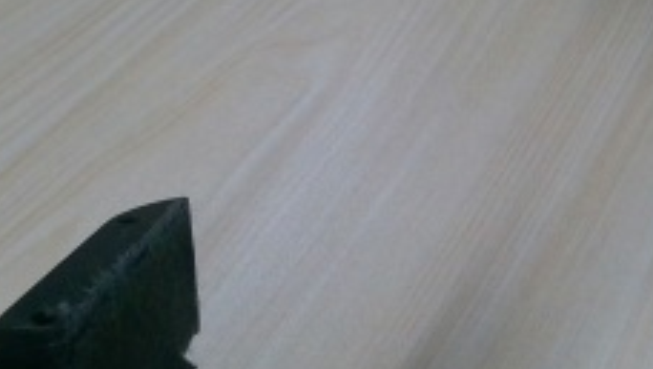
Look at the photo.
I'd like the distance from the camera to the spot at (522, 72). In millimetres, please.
Close to 221 millimetres.
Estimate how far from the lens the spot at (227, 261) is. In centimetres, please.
I'd say 18.6 centimetres.
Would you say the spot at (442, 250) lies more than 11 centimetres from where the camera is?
yes
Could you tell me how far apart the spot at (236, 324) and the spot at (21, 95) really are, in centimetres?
Looks like 11.4 centimetres.
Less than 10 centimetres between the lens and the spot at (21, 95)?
no
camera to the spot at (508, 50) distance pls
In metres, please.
That's 0.226 metres.
